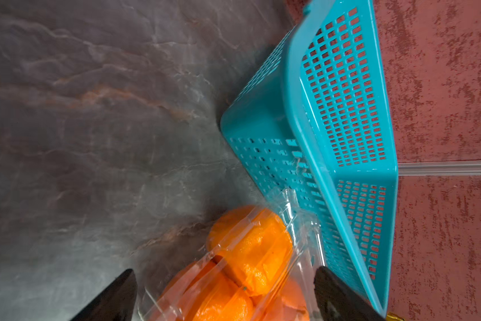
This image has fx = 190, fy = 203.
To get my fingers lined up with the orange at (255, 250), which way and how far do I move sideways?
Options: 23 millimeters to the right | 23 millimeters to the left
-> 23 millimeters to the right
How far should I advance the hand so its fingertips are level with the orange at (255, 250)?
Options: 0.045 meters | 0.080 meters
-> 0.045 meters
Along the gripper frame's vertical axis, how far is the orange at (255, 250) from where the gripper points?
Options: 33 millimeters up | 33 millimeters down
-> 33 millimeters down
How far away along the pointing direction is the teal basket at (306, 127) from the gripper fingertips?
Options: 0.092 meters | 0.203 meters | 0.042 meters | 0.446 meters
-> 0.042 meters
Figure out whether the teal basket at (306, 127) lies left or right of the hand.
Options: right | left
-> right
